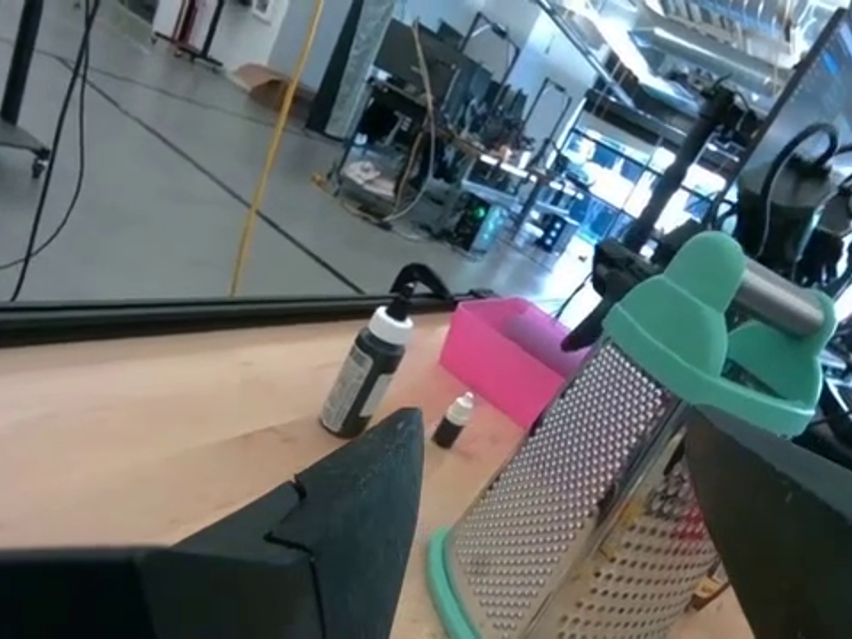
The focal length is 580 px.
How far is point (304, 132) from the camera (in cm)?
539.9
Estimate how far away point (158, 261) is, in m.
2.25
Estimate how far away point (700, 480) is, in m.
0.10
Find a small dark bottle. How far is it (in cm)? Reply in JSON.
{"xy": [455, 418], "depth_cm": 46.3}
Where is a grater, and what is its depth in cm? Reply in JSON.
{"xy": [574, 558], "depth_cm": 27.4}
